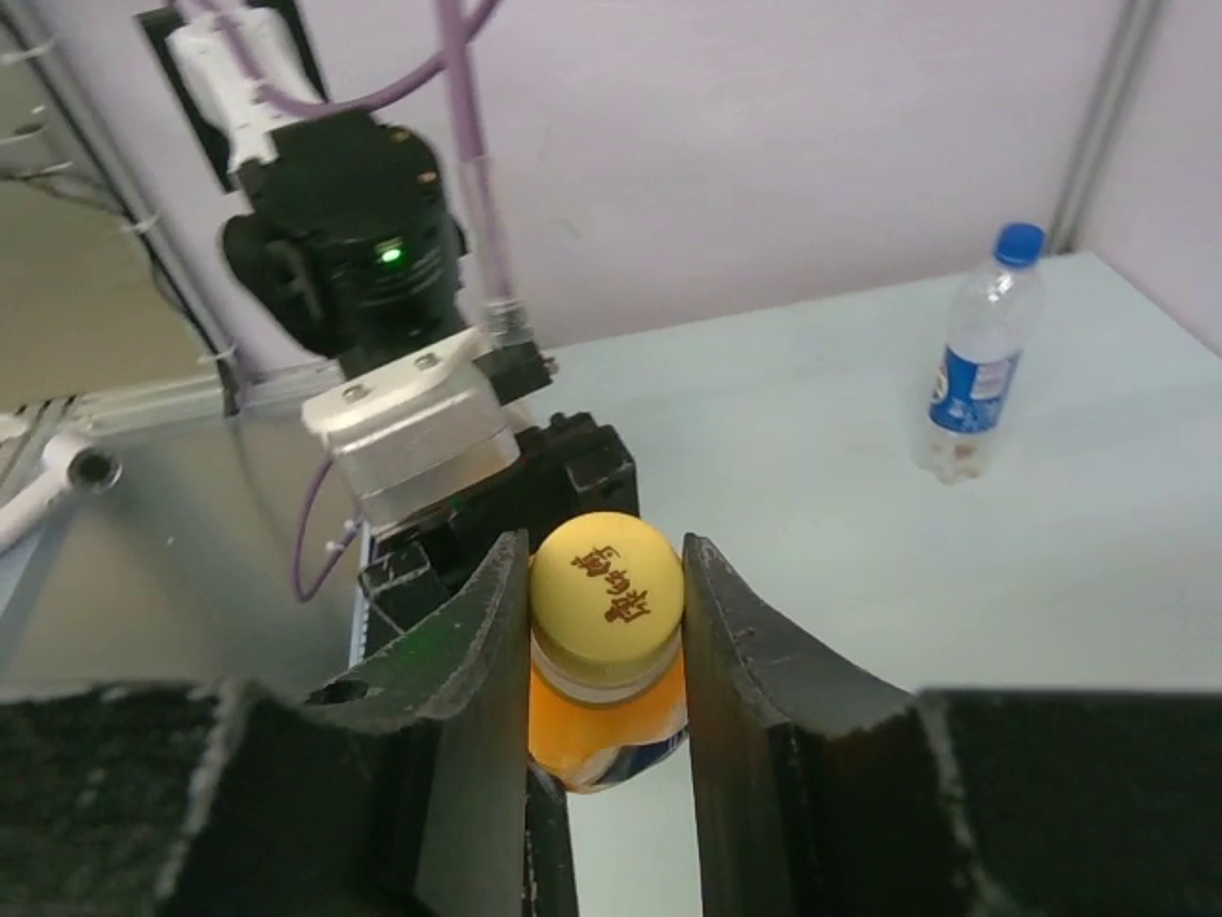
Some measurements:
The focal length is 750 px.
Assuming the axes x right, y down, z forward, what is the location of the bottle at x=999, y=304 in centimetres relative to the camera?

27.8, -11.5, 54.2

